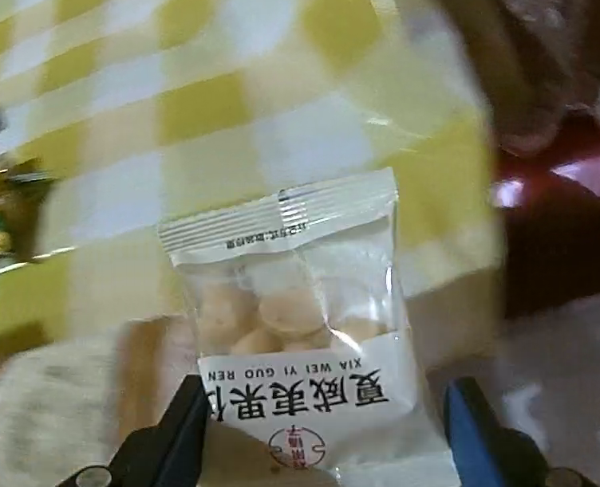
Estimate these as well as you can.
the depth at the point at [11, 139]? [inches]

The point at [11, 139] sits about 12.2 inches away.

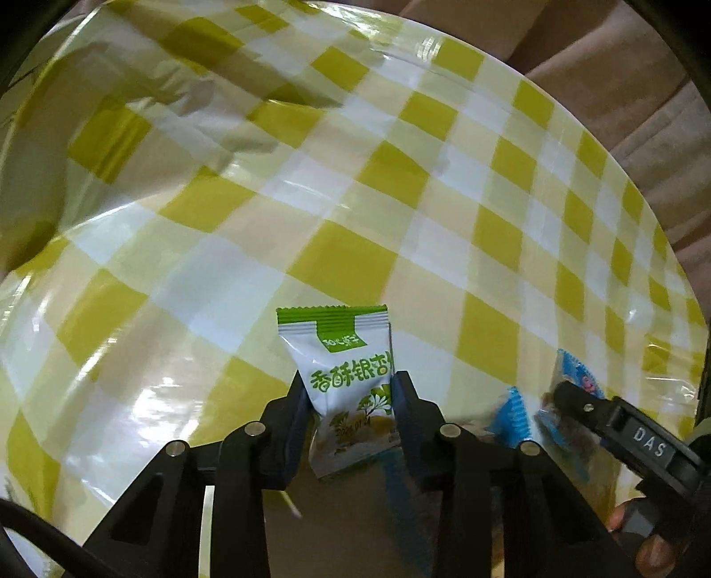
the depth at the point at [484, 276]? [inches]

The point at [484, 276] sits about 7.7 inches away.

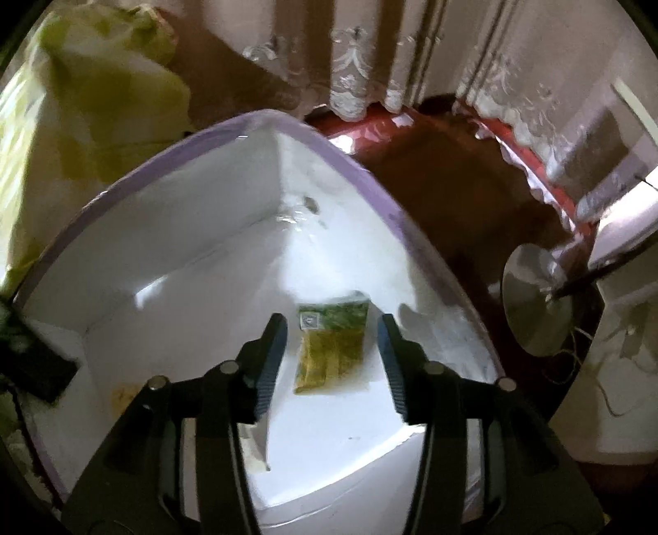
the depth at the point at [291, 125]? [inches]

The point at [291, 125] sits about 5.1 inches away.

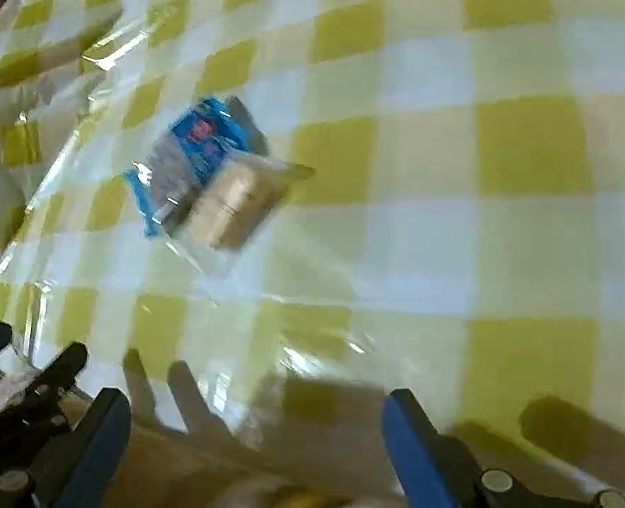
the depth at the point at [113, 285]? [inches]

The point at [113, 285] sits about 12.0 inches away.

